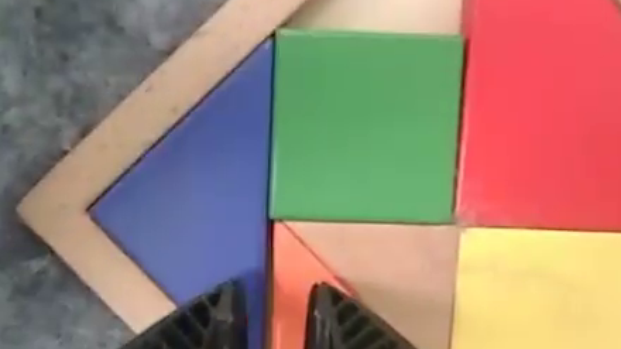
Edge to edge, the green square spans 0.04 metres.
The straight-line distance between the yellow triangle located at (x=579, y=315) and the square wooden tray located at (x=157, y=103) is 0.09 metres.
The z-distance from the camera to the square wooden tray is 0.12 metres.
